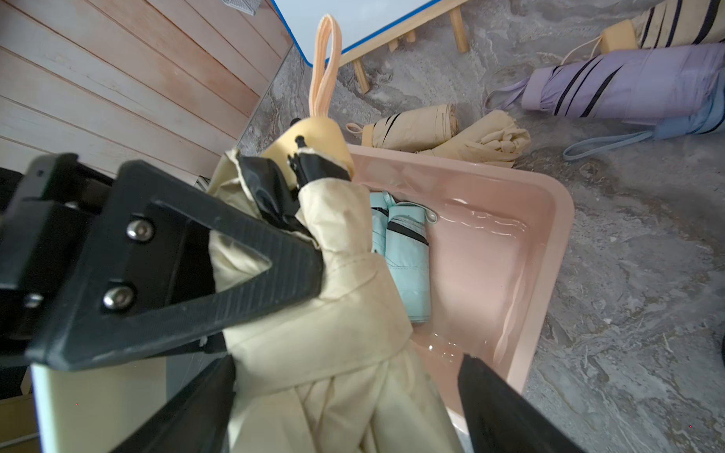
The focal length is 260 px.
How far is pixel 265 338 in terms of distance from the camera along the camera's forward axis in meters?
0.079

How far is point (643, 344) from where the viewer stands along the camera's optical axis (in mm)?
295

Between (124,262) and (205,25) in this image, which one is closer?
(124,262)

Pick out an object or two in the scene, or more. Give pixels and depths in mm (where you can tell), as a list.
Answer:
- pale pink storage box (557,203): 230 mm
- cream folded umbrella (346,276)

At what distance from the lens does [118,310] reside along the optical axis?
7.8cm

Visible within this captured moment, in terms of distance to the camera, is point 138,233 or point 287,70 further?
point 287,70

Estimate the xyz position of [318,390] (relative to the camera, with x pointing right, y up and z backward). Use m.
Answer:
(-0.013, -0.044, -0.076)

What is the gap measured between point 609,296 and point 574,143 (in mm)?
181

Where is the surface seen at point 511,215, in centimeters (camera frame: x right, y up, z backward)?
(18.3, 1.3, -33.5)

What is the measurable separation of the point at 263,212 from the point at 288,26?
0.482 m

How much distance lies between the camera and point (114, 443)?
163mm

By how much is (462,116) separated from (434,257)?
21.8 centimetres

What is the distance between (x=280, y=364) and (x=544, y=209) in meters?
0.269

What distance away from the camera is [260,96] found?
2.430 feet

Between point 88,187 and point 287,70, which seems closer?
point 88,187

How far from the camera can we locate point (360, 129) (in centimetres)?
50.7

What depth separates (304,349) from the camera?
0.077 m

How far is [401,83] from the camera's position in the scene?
1.614ft
